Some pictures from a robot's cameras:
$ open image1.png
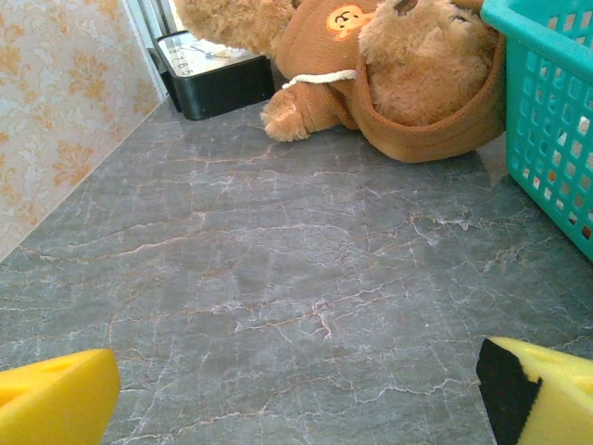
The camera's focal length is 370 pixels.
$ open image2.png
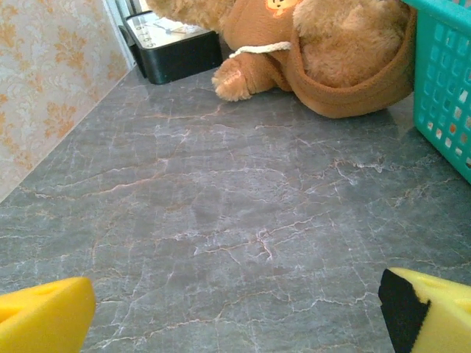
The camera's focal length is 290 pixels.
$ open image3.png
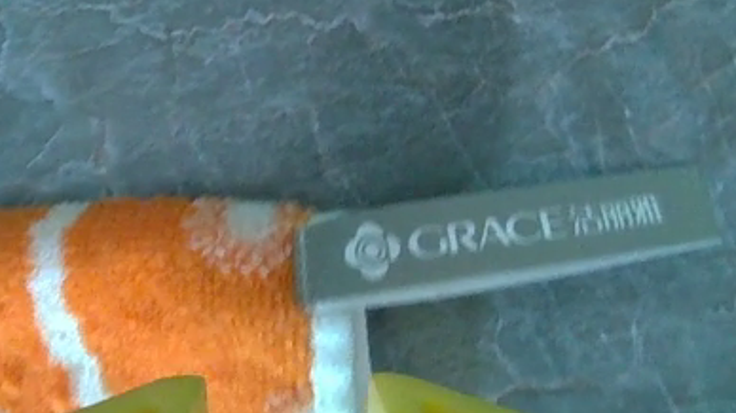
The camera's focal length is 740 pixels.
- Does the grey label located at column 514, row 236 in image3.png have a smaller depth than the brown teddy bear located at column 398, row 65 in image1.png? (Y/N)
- Y
